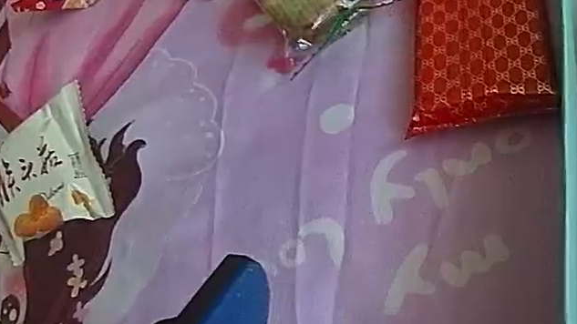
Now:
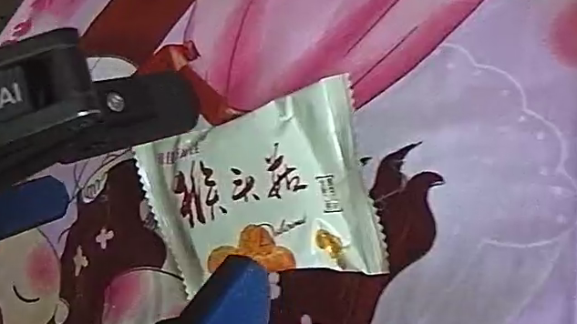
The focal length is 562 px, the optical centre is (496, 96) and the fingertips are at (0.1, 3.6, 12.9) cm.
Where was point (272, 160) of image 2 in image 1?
[40, 148]
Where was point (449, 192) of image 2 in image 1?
[148, 150]
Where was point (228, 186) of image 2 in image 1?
[18, 172]
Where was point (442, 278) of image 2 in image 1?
[142, 210]
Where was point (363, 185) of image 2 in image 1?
[98, 155]
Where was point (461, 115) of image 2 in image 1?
[157, 95]
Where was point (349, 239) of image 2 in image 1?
[93, 195]
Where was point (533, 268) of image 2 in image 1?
[191, 191]
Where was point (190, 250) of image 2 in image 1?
[7, 227]
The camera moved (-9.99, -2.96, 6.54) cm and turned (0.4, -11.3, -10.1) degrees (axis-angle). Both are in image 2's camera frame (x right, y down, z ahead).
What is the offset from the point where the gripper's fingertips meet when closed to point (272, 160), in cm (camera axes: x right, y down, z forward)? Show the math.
In image 1: (40, 148)
Lens distortion: too large to triangulate
Depth by eye ≈ 17.3 cm
Right of the camera ≈ -7.4 cm
Down from the camera ≈ 2.1 cm
Offset = (right, down, depth) − fingertips = (-7.4, 2.1, 17.3) − (0.1, 3.6, 12.9) = (-7.5, -1.5, 4.4) cm
Between the fingers? no
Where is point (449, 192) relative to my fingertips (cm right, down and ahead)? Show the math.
In image 1: (148, 150)
Lens distortion: too large to triangulate
Depth by eye ≈ 18.3 cm
Right of the camera = (x − centre x) × depth / focal length = (449 − 496) × 18.3 / 562 = -1.5 cm
Down from the camera = (y − centre y) × depth / focal length = (192 − 96) × 18.3 / 562 = 3.1 cm
Offset = (right, down, depth) − fingertips = (-1.5, 3.1, 18.3) − (0.1, 3.6, 12.9) = (-1.6, -0.5, 5.4) cm
Between the fingers? no
